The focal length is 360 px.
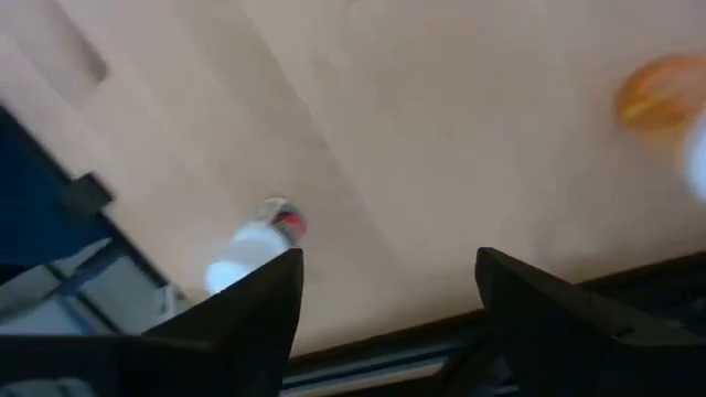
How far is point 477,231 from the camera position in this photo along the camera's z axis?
211mm

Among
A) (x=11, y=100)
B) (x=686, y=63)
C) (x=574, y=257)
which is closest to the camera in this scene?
(x=686, y=63)

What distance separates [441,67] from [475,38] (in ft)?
0.064

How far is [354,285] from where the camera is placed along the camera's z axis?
0.826 ft

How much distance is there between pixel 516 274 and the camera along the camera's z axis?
0.085 meters

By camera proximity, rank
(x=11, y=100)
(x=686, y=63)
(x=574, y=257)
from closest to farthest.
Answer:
(x=686, y=63) < (x=574, y=257) < (x=11, y=100)

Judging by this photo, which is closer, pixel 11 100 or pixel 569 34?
pixel 569 34

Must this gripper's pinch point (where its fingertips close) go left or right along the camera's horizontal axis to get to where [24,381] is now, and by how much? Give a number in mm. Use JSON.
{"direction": "left", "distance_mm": 44}

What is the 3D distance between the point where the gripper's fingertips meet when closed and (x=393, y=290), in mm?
145

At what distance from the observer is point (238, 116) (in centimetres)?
20.7

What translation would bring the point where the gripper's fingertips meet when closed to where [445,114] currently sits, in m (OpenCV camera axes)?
(0.036, -0.063, 0.074)

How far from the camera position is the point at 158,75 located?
0.206 m

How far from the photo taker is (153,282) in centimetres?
29.9

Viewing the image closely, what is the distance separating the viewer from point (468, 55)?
168mm

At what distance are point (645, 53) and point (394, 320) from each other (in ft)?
0.685

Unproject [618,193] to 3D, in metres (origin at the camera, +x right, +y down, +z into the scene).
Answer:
(0.137, -0.004, 0.184)

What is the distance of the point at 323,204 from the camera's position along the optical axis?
0.738ft

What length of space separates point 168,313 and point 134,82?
0.606ft

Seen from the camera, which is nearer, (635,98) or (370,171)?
(635,98)

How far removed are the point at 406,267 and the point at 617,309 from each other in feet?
0.559

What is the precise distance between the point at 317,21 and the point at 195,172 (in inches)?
4.93

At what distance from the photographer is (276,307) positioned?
0.081 meters

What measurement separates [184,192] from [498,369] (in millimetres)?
232

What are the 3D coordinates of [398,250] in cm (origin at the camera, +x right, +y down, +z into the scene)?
(2.8, 3.2, 23.0)

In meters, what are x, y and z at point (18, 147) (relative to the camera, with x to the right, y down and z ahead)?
(-0.239, -0.039, 0.252)

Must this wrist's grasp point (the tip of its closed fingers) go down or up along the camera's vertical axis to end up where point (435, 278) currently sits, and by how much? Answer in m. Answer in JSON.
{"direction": "down", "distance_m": 0.032}

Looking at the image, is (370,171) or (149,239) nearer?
(370,171)
